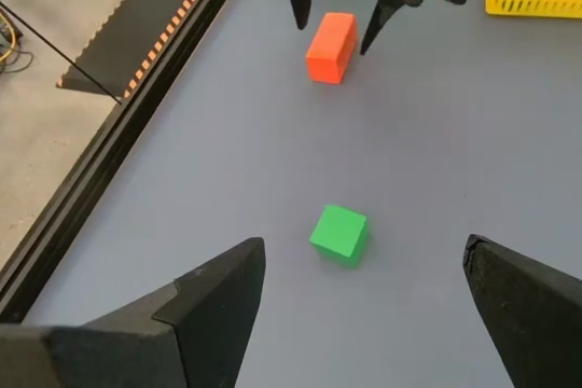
[INFO] distance from camera to the small green cube @ (338, 233): 23 centimeters.
